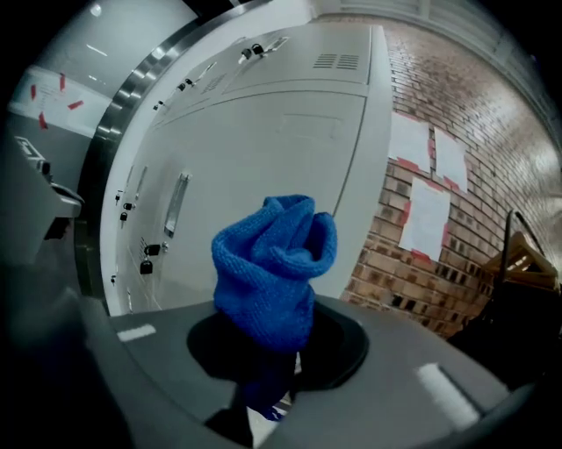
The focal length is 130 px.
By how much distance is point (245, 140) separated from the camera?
0.144 meters

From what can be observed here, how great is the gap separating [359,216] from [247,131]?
0.526ft

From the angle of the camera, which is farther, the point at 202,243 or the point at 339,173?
the point at 202,243

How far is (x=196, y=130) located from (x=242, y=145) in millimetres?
146

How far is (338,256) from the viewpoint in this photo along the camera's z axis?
0.098 metres

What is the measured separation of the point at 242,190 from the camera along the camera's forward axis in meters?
0.135

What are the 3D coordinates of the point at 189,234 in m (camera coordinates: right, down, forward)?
(-0.127, 0.014, 0.160)

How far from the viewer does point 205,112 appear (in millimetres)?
194

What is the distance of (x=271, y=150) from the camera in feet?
0.425

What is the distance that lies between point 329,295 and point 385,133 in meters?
0.157

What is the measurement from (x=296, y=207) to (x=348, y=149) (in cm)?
8.2

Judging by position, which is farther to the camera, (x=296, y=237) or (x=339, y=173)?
(x=339, y=173)

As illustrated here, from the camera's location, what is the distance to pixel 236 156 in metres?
0.145

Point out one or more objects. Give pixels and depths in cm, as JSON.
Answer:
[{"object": "cloth", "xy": [274, 263], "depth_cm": 5.4}]

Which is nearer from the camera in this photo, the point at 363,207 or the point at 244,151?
the point at 363,207

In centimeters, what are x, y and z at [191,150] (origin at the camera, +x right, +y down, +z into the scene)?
(-15.5, -12.7, 18.5)

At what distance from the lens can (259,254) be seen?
0.194 feet

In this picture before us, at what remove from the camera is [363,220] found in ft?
0.311
